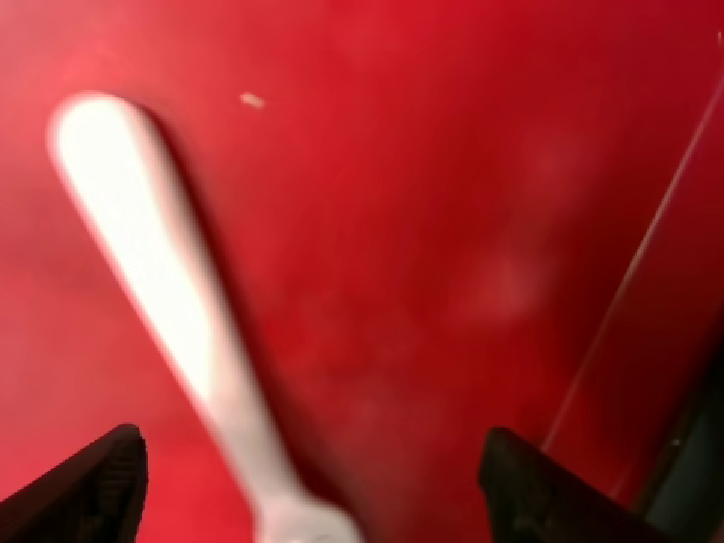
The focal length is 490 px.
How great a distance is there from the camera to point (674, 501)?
0.11 m

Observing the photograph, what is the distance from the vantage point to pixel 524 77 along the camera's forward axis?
0.11 m

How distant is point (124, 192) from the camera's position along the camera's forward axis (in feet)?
0.35

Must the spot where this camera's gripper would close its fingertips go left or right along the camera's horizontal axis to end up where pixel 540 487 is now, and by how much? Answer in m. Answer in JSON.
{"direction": "right", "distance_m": 0.036}

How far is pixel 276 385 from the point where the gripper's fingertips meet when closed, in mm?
32

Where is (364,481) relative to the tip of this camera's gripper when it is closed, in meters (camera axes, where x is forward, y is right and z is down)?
(0.037, 0.010, 0.022)

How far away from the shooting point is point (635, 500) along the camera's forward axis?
0.401 feet

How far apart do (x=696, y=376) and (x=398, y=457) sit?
0.07 metres

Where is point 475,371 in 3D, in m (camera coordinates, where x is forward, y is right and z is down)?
(0.127, 0.028, 0.025)

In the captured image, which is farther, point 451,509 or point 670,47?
point 451,509

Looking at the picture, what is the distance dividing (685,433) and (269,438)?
9.7 cm

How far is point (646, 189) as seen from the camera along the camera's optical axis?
0.392 ft

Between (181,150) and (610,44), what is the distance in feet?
0.32

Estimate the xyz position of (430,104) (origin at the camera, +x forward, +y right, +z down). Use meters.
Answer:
(0.112, 0.015, -0.037)

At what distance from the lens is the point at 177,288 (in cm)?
11.3

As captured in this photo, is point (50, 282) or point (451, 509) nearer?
point (50, 282)

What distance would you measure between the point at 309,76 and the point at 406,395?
0.08 m

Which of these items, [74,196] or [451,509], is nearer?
[74,196]

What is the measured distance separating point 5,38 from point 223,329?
83mm

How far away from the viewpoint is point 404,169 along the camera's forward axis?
0.376ft

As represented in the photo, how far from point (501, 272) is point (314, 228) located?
0.05 metres

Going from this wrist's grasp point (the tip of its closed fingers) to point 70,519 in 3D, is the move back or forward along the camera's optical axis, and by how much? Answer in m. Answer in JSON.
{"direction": "back", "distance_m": 0.031}

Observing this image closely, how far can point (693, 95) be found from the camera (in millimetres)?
116

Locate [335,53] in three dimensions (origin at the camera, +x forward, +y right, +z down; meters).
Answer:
(0.108, -0.006, -0.048)

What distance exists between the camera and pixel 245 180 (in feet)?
0.37
